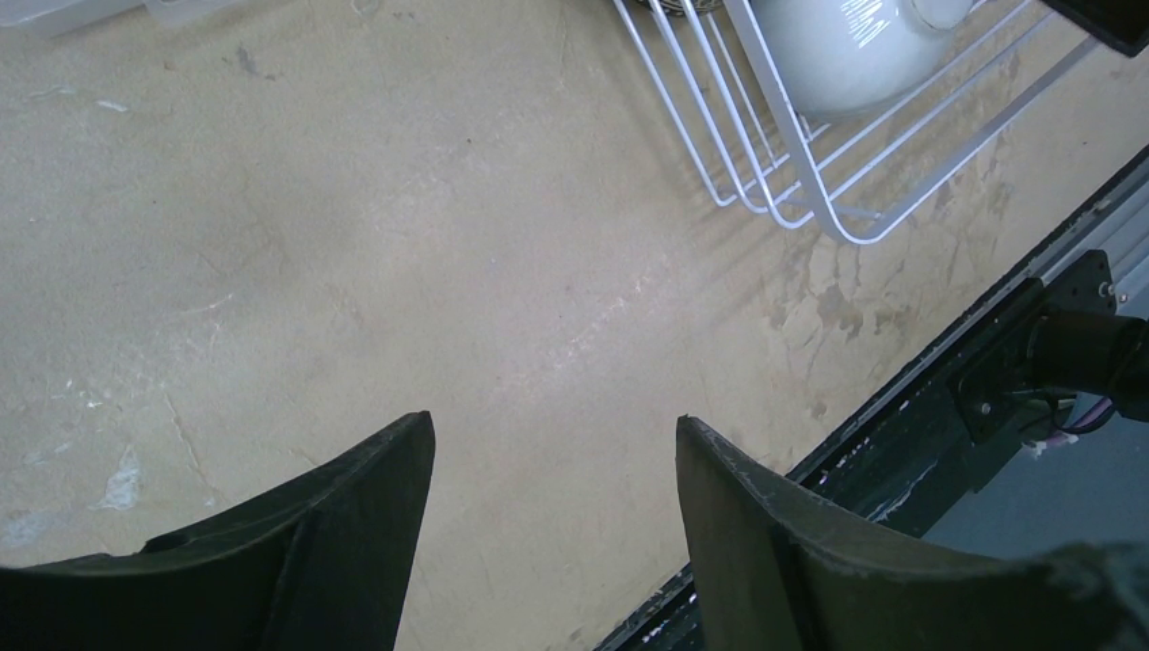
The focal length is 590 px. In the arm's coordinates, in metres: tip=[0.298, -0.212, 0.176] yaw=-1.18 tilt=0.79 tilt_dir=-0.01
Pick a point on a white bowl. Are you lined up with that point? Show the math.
White bowl: pixel (855, 48)
Going straight down, the gripper lands at: (445, 337)
Offset right in the image ≈ 0.188 m
Offset up in the image ≈ 0.146 m
Image right, in the arm's axes = (cos(yaw), sin(yaw)) = (cos(-1.18), sin(-1.18)) = (0.381, -0.925)
Image up, in the arm's axes = (-sin(yaw), cos(yaw)) = (0.925, 0.381)
Move = offset right × image right + offset up × image up = 0.188 × (0.381, -0.925) + 0.146 × (0.925, 0.381) = (0.207, -0.118) m
Goal = tip + move = (0.298, -0.212) + (0.207, -0.118) = (0.505, -0.330) m
Distance to move = √(0.207² + (-0.118)²) = 0.238 m
Lined up (within 0.02 m)? 0.238 ≥ 0.02, so no
